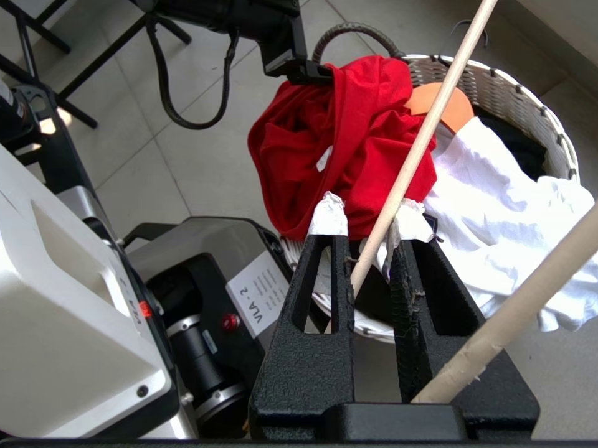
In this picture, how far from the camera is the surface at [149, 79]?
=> about 4.4 feet
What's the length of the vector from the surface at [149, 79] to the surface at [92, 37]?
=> about 1.2 feet
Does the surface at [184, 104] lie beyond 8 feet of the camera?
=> no
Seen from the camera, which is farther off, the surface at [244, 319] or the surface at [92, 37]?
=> the surface at [92, 37]
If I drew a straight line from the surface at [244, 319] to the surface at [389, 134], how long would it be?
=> about 1.3 feet
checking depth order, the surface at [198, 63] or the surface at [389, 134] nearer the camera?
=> the surface at [389, 134]
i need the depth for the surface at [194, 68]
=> about 4.1 feet
